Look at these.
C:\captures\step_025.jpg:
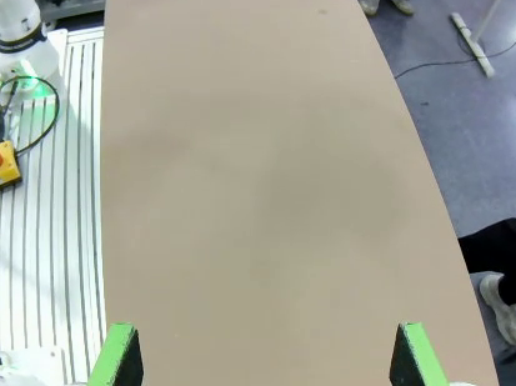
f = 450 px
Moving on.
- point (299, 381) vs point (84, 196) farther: point (84, 196)
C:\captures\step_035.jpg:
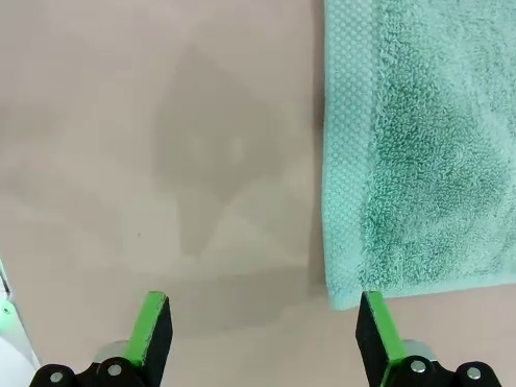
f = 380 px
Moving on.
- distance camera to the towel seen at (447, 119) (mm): 143
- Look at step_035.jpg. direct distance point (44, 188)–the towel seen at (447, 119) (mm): 177
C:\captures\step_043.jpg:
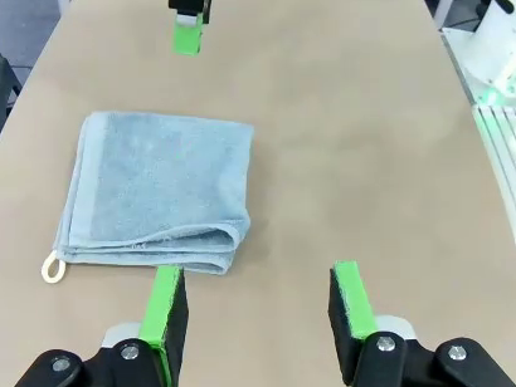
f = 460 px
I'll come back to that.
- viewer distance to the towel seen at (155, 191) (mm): 455
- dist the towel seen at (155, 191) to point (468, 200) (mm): 345
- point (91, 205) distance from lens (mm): 440
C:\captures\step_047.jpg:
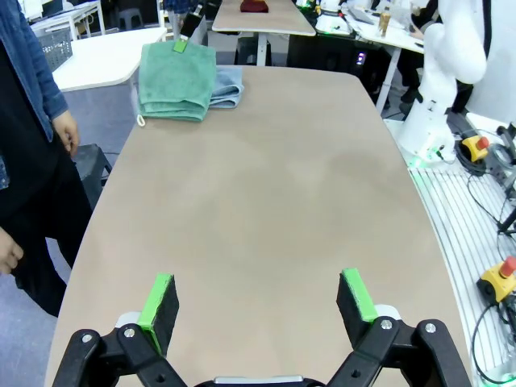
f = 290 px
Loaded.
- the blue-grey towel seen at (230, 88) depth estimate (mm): 682
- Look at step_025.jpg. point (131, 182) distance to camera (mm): 748
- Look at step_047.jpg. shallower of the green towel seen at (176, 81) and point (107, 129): green towel seen at (176, 81)
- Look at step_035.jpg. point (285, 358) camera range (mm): 190
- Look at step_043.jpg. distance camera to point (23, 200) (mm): 437
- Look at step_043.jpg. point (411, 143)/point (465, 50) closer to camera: point (411, 143)
